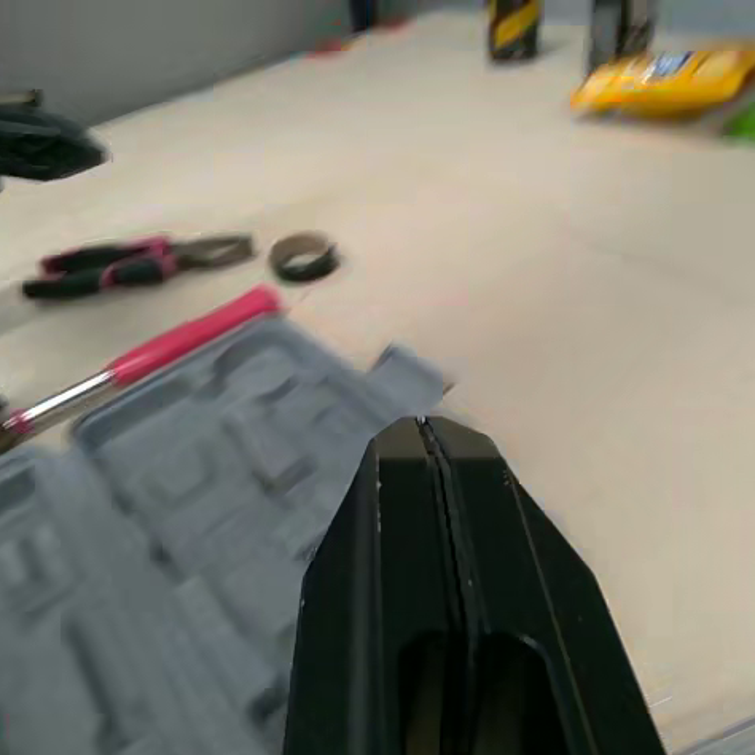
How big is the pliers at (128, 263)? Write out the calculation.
Actual size ~ 15.9 cm
Opposite edges: (24, 282), (251, 242)
Size in the image = sqrt((251 - 24)**2 + (282 - 242)**2) = 230 px
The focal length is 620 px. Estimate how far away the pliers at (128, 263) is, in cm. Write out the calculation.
Distance = focal length * actual size / size in the image = 620 * 15.9 / 230 = 42.9 cm
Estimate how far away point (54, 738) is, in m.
0.189
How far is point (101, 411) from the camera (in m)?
0.299
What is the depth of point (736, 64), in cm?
43.7
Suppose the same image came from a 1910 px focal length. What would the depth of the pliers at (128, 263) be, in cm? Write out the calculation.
Distance = focal length * actual size / size in the image = 1910 * 15.9 / 230 = 132.0 cm
